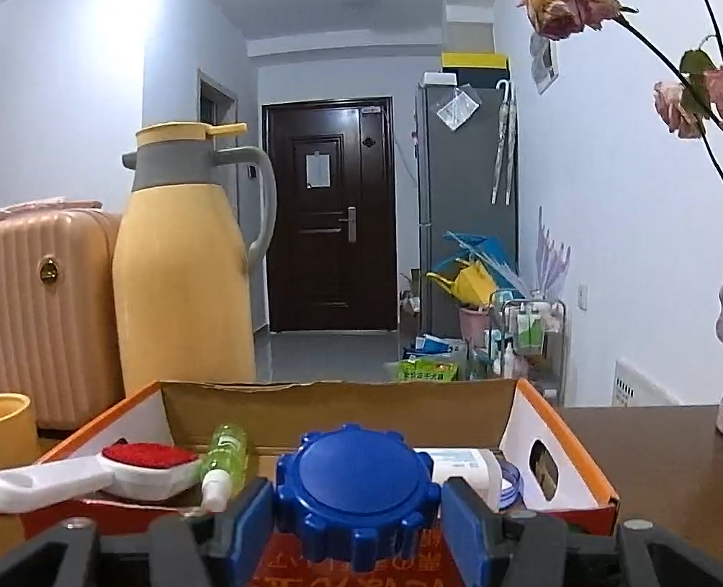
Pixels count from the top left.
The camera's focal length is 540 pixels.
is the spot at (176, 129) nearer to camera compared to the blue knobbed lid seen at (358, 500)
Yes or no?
No.
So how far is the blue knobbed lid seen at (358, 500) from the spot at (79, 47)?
From the blue knobbed lid seen at (358, 500) to the spot at (79, 47) it is 332 cm.
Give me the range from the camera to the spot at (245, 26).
From where the picture was taken, the spot at (245, 26) is about 405 cm away.
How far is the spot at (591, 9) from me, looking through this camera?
The distance between the lens and the spot at (591, 9) is 34 cm.
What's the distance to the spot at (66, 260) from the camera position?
The spot at (66, 260) appears at a camera distance of 47 cm.
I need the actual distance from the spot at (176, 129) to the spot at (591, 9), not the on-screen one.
The spot at (591, 9) lies at a distance from the spot at (176, 129) of about 38 cm.
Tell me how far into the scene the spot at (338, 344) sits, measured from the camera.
The spot at (338, 344) has a depth from the camera of 448 cm.
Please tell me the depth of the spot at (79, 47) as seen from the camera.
As far as I can tell, the spot at (79, 47) is 259 cm from the camera.
